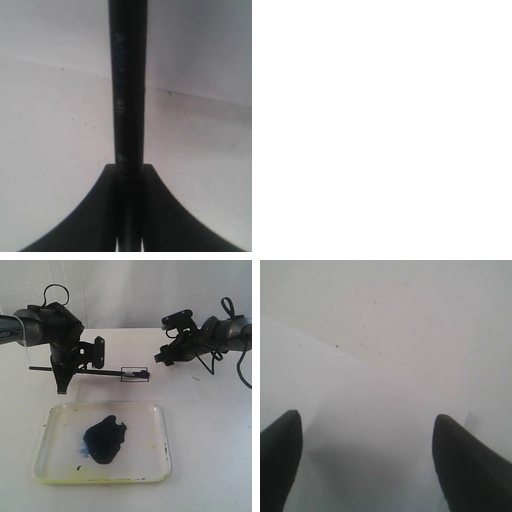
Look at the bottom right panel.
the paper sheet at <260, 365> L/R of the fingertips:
left
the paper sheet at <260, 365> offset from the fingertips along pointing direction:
48 mm
